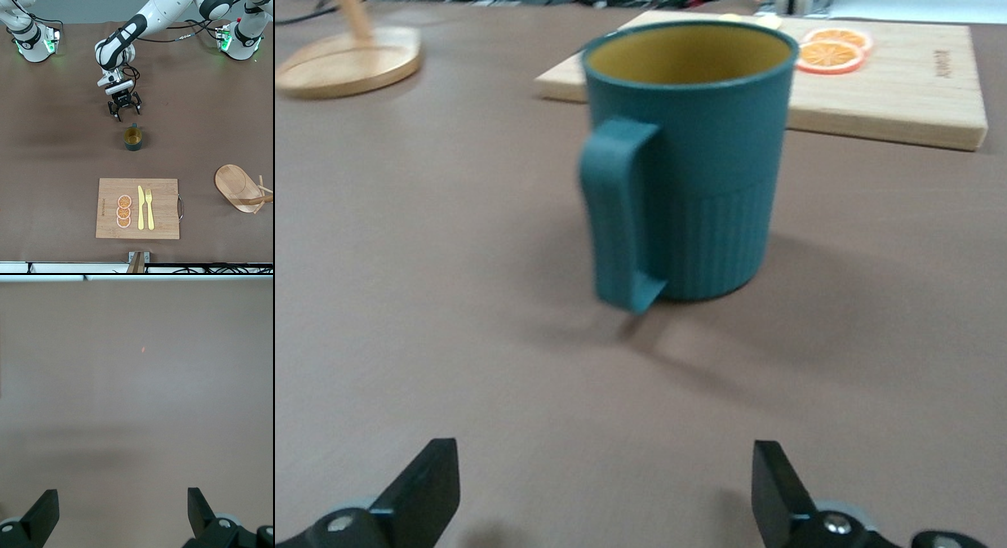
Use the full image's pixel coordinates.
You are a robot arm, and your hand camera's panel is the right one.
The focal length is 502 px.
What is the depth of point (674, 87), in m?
0.160
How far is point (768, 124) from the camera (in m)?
0.177
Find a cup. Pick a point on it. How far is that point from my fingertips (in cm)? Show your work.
Where the fingertips would meet: at (605, 469), depth ≈ 16.4 cm
Cup: at (691, 159), depth ≈ 17.5 cm
Ahead = object depth − fingertip depth = 17.5 − 16.4 = 1.1 cm
Right of the fingertips ≈ 2.9 cm
Down from the fingertips ≈ -10.5 cm
Total distance = √(ahead² + right² + down²) = √(1.1² + 2.9² + (-10.5)²) = 10.9 cm
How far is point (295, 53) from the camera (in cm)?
54.9
